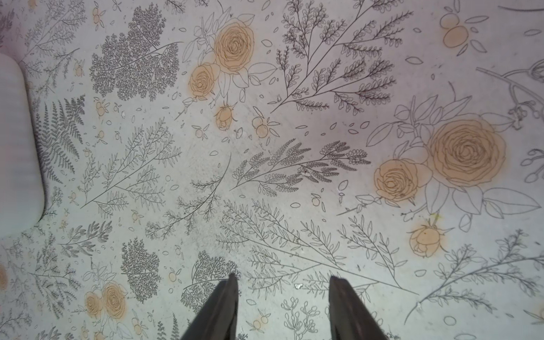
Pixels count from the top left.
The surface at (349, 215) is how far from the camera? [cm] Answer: 16.8 cm.
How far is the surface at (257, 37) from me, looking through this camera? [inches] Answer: 7.4 in.
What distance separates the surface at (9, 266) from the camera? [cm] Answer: 37.2 cm.
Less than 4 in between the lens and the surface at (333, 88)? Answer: Nope.
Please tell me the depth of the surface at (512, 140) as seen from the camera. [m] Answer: 0.128 m.
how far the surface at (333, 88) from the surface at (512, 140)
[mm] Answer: 107 mm.
